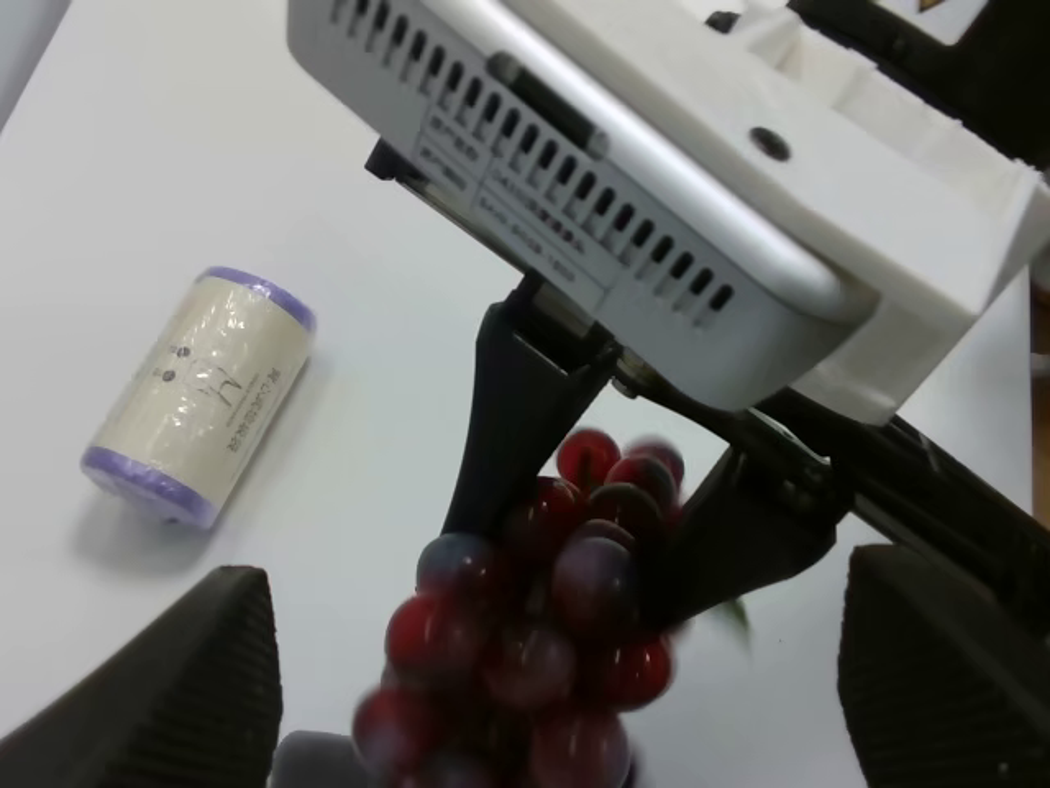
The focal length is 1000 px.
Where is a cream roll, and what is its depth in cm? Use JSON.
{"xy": [199, 394], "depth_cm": 46.2}
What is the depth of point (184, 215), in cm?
57.6
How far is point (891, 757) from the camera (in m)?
0.11
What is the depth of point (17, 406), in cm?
52.5
